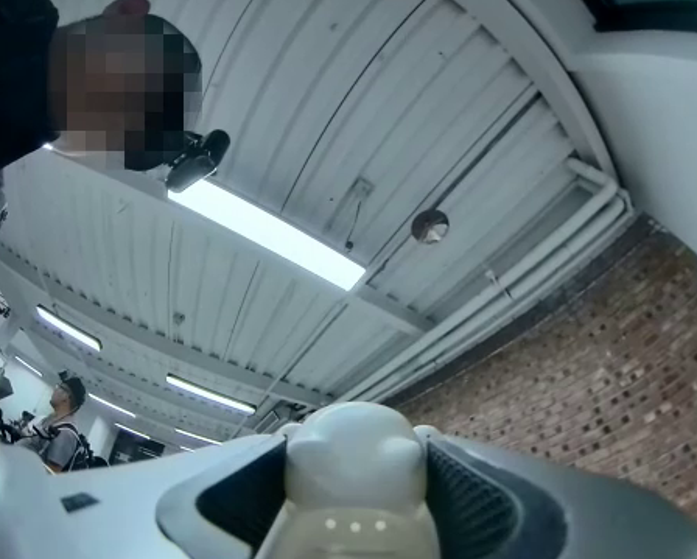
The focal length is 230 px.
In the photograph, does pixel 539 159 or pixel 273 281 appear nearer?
pixel 539 159

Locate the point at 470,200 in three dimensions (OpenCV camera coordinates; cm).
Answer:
(77.8, -53.5, 140.3)

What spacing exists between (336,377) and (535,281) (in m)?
2.316

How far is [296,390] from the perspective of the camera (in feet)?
8.979

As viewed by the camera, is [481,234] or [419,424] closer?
[481,234]

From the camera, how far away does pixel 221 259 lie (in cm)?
172.7

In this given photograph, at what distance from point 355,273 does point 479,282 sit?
1116mm

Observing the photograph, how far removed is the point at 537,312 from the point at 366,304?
4.156ft

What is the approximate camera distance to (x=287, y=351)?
238.0cm

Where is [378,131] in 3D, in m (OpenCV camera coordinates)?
(0.158, -0.824, 1.219)

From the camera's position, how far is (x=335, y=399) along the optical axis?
291.8 cm

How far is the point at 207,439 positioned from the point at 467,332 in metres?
4.707

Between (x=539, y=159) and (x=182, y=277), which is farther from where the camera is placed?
(x=182, y=277)

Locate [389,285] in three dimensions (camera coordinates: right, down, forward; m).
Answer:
(0.327, 0.046, 1.838)

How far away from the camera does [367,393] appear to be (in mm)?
2164

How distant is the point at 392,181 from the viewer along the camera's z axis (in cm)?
137.6

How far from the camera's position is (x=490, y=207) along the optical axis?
4.647 feet

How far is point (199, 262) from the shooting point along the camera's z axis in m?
1.740

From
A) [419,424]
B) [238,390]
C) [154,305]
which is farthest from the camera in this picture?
[238,390]

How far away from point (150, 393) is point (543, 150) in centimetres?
547.4

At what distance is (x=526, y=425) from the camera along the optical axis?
1.032m

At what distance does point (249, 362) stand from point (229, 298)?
3.259 ft

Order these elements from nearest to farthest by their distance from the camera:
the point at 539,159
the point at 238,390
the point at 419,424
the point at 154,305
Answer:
the point at 539,159, the point at 419,424, the point at 154,305, the point at 238,390
